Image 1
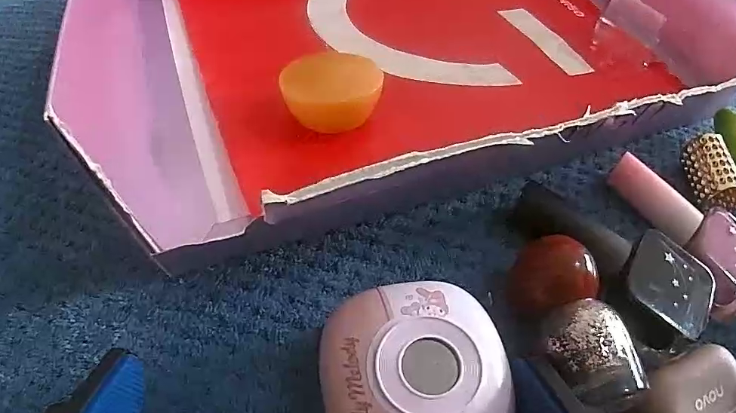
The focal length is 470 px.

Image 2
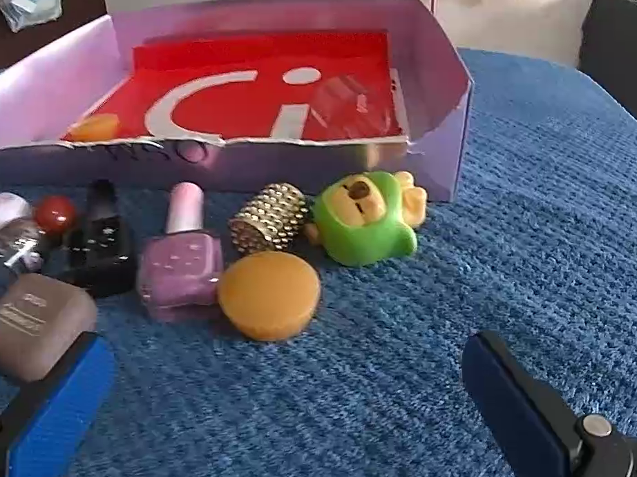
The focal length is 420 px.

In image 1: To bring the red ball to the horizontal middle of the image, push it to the left.
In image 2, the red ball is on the left.
